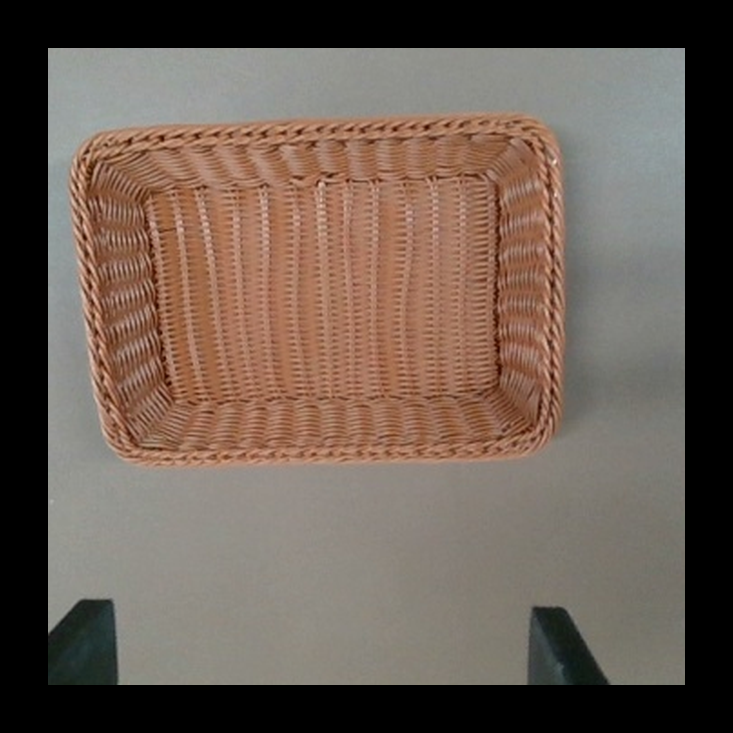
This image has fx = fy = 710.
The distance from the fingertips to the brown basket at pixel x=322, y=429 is 15.2 inches.
